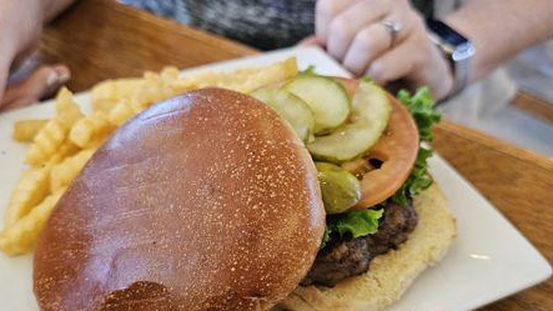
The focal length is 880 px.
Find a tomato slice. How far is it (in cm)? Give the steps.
Position in the image: (387, 154)
Opposite edges: (378, 202), (395, 99)
Span in pixels = √((395 − 378)² + (202 − 99)²) = 104 px
Physical span ≈ 4.5 cm
Depth = focal length × physical span / span in pixels = 880 × 4.5 / 104 = 38.1 cm
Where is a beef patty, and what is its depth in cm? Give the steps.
Position in the image: (362, 247)
Opposite edges: (301, 284), (416, 212)
Span in pixels = √((416 − 301)² + (284 − 212)²) = 136 px
Physical span ≈ 5.6 cm
Depth = focal length × physical span / span in pixels = 880 × 5.6 / 136 = 36.2 cm
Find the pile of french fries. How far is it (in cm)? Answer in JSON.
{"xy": [91, 131], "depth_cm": 40.6}
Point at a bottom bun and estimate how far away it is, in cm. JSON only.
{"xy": [383, 267], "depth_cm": 37.4}
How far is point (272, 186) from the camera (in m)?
0.329
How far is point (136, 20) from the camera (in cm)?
54.8
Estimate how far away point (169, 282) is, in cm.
32.3
